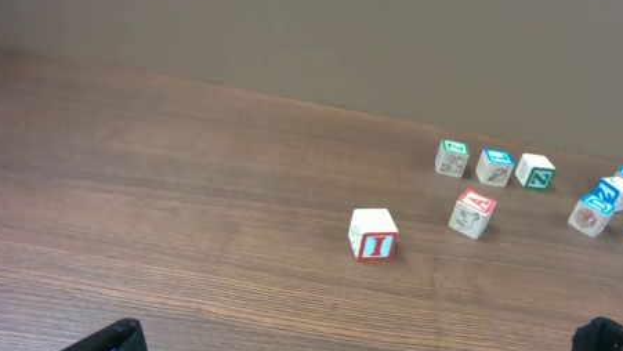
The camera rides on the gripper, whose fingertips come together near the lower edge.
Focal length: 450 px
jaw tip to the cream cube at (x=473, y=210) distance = 13 in
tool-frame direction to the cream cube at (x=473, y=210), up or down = down
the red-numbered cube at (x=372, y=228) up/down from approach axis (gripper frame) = down by 4 in
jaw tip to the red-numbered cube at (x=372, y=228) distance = 10 in
